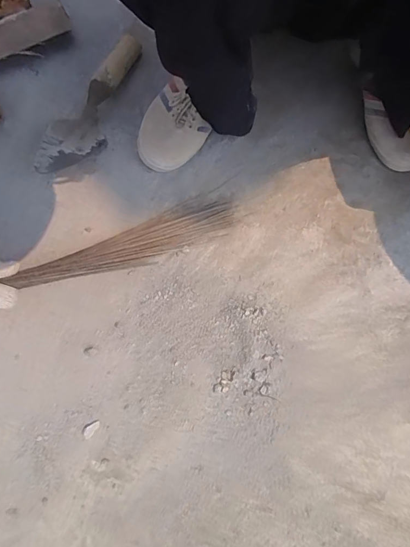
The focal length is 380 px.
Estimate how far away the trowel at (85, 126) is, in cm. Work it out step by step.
Edges: (141, 45), (38, 172)
Physical size ≈ 24.2 cm
Size in the image = √((141 - 38)² + (172 - 45)²) = 164 px
Depth = focal length · physical size / size in the image = 380 · 24.2 / 164 = 56.1 cm
